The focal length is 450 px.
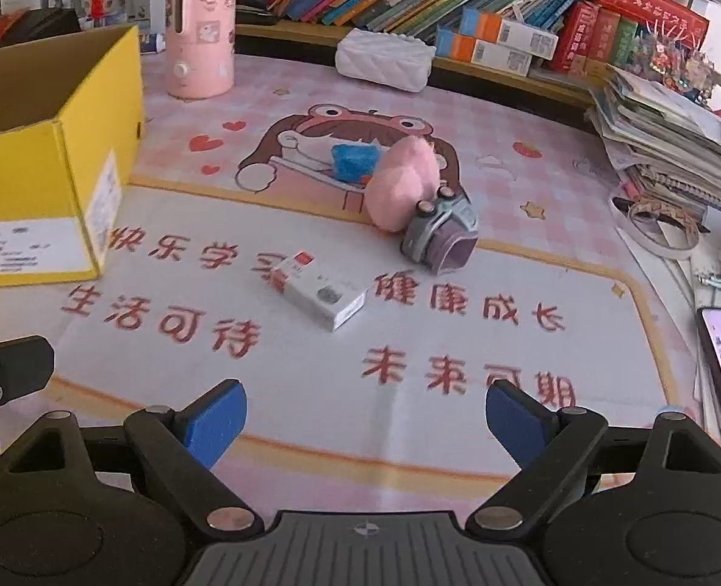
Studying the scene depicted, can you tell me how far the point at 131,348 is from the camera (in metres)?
0.236

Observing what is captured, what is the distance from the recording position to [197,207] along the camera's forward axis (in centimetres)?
33.0

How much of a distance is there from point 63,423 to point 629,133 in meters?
0.523

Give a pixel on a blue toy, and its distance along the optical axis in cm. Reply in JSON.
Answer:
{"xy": [353, 160], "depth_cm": 36.9}

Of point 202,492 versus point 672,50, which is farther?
point 672,50

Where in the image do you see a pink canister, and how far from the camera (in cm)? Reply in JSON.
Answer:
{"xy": [200, 32], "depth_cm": 41.3}

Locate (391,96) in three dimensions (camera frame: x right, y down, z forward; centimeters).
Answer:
(3.9, -24.6, 53.5)

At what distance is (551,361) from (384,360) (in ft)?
0.360

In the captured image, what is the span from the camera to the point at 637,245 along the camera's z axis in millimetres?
388

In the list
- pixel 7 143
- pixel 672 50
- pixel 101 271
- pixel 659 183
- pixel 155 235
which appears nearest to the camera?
pixel 7 143

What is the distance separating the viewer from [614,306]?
319 mm

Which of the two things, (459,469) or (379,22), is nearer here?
(459,469)

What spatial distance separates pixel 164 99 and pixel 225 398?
470mm

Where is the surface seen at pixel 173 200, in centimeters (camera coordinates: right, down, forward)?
(-14.7, -7.2, 33.2)

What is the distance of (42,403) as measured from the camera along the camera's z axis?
200mm

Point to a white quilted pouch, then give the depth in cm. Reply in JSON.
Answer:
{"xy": [383, 59], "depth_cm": 51.6}

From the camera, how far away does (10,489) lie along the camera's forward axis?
52 millimetres

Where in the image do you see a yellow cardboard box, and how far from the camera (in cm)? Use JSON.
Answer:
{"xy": [14, 215], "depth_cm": 21.1}

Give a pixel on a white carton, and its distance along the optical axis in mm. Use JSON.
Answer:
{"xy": [319, 291], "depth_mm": 268}

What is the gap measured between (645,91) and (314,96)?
0.384 m

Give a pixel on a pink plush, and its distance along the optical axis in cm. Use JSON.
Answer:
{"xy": [402, 184], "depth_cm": 30.3}

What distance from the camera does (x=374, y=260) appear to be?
31.6cm

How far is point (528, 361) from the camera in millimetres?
271
